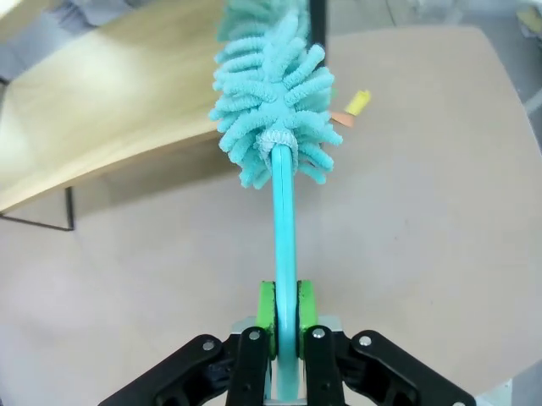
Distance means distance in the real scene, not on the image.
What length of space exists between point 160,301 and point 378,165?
1.161 feet

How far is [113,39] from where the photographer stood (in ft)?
0.931

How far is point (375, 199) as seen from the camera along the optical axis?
38.5 centimetres

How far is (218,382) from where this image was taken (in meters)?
0.096

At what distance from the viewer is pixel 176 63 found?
10.47 inches

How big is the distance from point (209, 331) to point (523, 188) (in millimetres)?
519

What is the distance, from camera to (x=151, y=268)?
1.330 ft

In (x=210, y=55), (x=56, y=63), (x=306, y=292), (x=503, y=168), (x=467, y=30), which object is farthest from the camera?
(x=467, y=30)

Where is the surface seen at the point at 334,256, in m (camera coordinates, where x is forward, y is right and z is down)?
(0.380, 0.084, 0.059)

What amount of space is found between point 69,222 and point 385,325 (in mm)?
504

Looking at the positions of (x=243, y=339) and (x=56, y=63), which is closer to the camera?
(x=243, y=339)

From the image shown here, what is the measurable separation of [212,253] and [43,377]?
17.18 inches

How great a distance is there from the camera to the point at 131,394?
0.260 feet

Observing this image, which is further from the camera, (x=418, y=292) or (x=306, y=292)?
(x=418, y=292)

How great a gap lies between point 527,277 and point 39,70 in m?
0.763

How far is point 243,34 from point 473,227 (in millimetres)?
388

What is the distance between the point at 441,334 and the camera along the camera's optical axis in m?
0.347

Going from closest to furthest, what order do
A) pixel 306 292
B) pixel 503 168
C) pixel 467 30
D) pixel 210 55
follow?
1. pixel 306 292
2. pixel 210 55
3. pixel 503 168
4. pixel 467 30

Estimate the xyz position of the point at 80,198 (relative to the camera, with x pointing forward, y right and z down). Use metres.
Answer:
(0.436, -0.311, -0.020)

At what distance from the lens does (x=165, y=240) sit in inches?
16.09

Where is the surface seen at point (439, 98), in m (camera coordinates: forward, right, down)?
(0.395, 0.259, -0.171)

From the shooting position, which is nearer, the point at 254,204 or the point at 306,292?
the point at 306,292

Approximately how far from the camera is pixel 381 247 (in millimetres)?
375
